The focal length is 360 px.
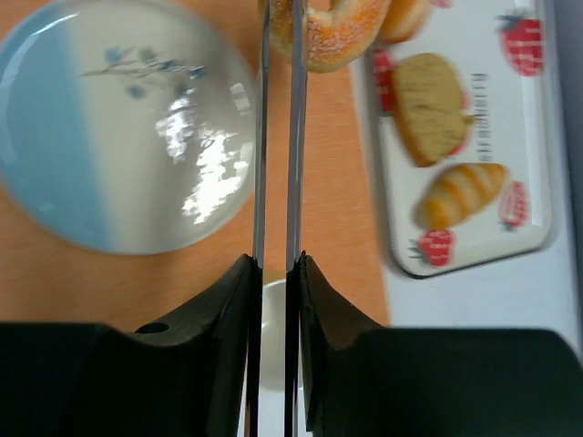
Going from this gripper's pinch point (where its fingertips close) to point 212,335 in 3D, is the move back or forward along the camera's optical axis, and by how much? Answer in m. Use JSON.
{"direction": "back", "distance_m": 0.074}

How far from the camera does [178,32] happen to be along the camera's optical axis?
0.30 meters

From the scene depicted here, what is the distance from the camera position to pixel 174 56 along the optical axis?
11.66 inches

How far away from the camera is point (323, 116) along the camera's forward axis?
34.8 centimetres

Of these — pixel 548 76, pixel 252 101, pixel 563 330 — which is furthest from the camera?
pixel 563 330

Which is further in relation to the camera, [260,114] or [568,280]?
[568,280]

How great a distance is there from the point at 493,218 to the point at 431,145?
0.15 m

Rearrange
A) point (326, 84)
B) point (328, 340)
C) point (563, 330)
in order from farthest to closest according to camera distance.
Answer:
point (563, 330), point (326, 84), point (328, 340)

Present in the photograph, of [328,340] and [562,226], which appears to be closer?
[328,340]

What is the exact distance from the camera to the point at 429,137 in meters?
0.38

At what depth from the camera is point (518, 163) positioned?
1.505ft

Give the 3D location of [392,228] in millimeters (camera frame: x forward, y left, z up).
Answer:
(387, -109, -5)

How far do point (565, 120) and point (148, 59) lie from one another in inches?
21.68

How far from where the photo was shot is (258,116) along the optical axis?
32.0cm

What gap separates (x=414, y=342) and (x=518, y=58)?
0.55 metres

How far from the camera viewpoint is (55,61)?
26.7 cm

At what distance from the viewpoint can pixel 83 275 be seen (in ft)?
0.93

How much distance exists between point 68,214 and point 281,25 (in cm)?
21.0

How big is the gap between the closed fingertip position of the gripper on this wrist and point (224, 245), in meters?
0.18

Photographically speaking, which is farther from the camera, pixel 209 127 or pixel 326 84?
pixel 326 84

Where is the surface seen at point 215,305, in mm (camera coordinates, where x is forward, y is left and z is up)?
(91, 20, -21)

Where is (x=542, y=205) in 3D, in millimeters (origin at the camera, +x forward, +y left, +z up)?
(470, -334, 25)

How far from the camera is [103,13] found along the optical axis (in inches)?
10.87

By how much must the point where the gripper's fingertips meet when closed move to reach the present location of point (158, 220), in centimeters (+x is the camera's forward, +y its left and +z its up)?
(14.7, 10.4, 1.9)

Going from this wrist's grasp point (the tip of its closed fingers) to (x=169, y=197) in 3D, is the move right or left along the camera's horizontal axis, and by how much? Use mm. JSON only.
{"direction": "left", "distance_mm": 96}

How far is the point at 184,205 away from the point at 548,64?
1.665 ft

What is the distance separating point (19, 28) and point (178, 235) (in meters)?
0.19
